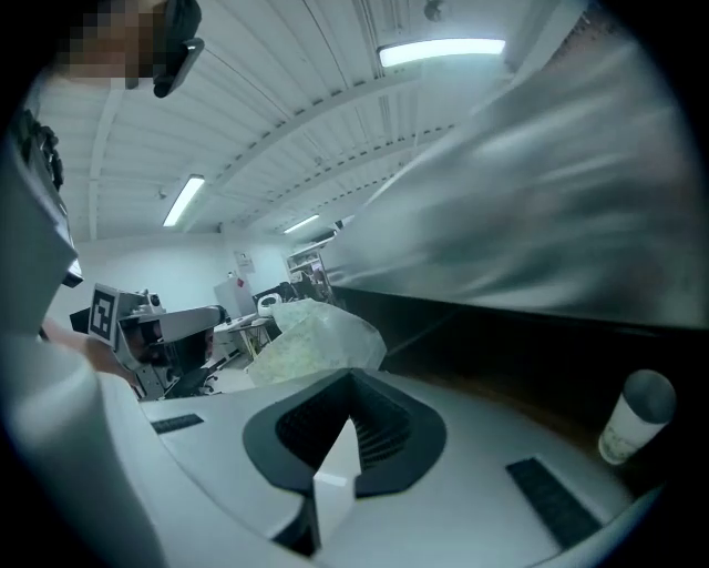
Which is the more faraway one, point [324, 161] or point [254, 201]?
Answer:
point [254, 201]
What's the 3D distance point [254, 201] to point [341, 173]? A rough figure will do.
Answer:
172 cm
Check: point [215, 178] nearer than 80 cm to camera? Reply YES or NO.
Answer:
NO
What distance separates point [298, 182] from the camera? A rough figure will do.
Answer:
269 cm
